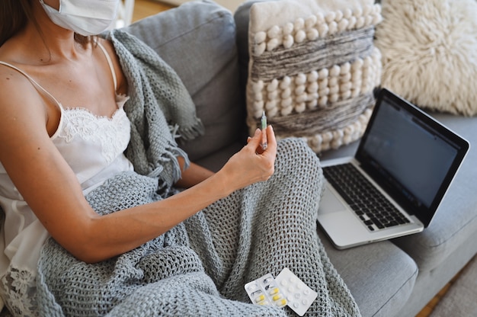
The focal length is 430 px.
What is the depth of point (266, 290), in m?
0.90
